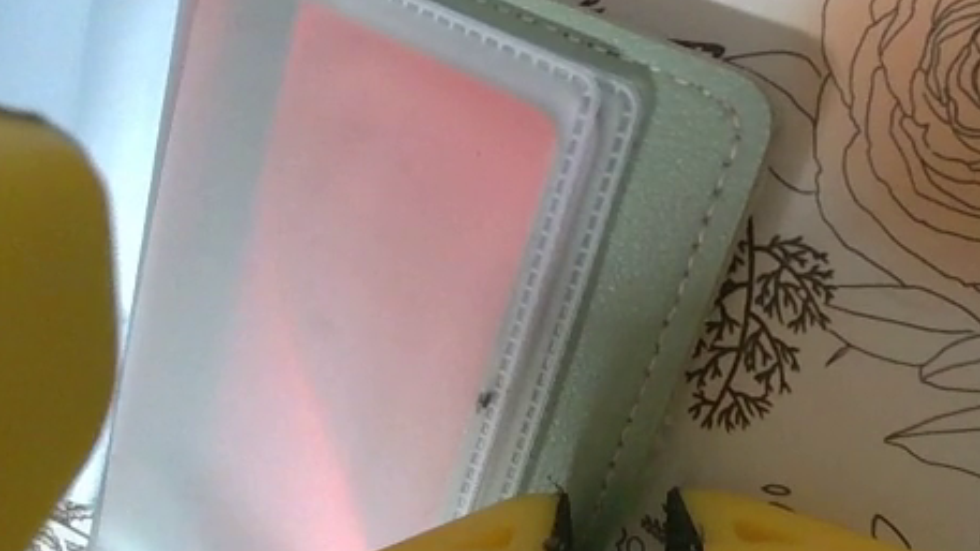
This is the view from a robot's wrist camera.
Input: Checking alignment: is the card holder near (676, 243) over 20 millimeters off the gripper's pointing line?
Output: Yes
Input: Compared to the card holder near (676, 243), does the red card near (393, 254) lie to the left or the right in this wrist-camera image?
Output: Left
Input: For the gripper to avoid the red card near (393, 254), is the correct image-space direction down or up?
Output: Down
